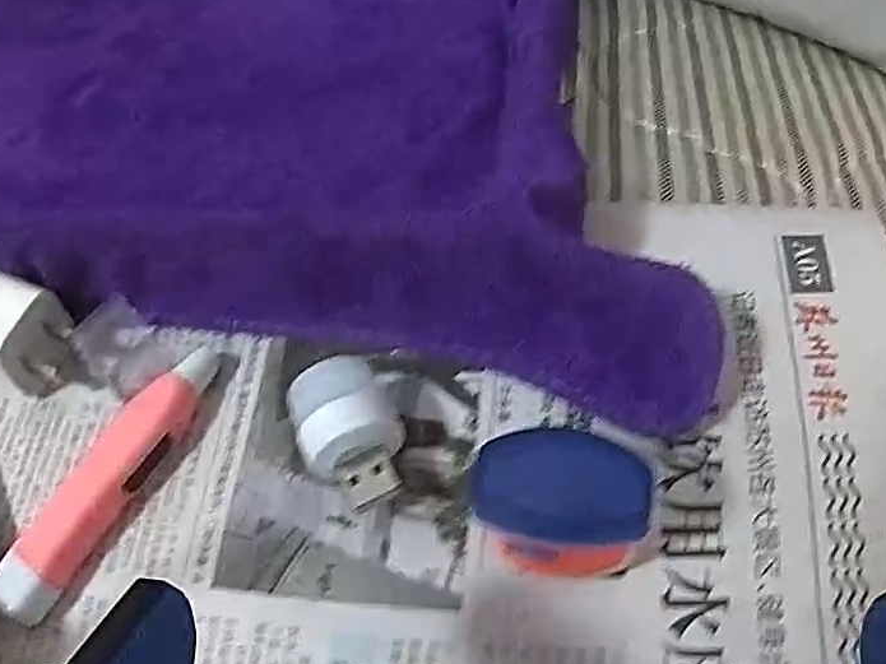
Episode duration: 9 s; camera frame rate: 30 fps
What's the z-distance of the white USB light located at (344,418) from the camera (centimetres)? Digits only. 17.0
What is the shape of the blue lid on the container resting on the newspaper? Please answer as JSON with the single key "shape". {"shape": "round"}
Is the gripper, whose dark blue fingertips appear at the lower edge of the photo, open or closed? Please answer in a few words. It is open
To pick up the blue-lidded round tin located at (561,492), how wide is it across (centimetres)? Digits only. 3.7
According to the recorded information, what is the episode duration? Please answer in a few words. 9 s
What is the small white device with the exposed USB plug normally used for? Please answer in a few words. Providing light
